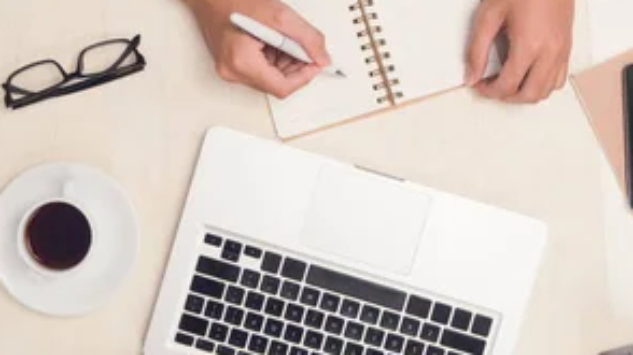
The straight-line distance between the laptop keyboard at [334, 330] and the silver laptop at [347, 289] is 3.9 cm.
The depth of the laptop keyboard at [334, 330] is 156.1 cm.
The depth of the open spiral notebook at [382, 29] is 159.0 cm.
